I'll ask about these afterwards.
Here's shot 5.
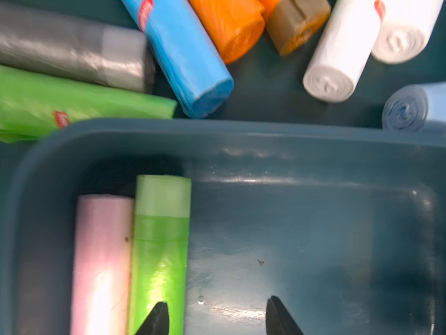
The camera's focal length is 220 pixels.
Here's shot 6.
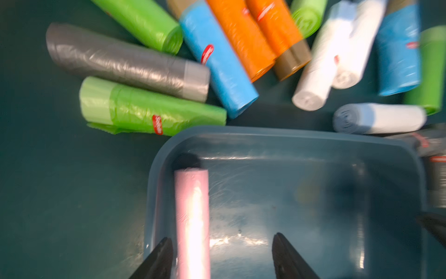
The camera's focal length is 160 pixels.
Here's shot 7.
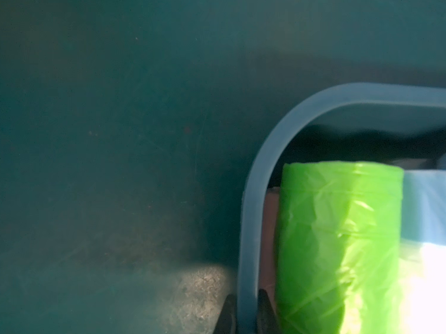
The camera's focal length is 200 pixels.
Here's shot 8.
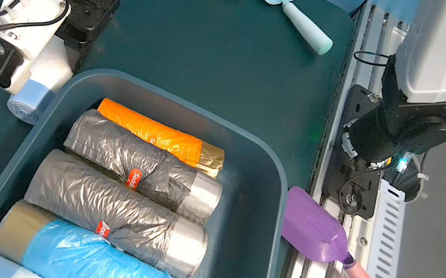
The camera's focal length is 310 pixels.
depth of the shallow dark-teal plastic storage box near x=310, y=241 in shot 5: 0.201 m
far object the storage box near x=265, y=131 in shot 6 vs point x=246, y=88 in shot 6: point x=246, y=88 in shot 6
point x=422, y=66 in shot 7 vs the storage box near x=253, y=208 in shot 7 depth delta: 0.081 m
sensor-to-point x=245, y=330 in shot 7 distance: 0.072 m
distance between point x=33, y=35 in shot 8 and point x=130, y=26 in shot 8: 0.205 m
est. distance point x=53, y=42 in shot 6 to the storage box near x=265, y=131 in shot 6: 0.212 m
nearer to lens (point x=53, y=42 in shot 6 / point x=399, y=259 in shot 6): point x=53, y=42 in shot 6
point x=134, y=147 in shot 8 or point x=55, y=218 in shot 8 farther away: point x=134, y=147 in shot 8
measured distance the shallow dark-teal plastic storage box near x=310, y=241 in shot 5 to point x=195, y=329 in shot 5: 0.125 m
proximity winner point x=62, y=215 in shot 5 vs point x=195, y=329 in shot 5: point x=62, y=215 in shot 5
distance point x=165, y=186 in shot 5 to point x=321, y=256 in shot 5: 0.156 m
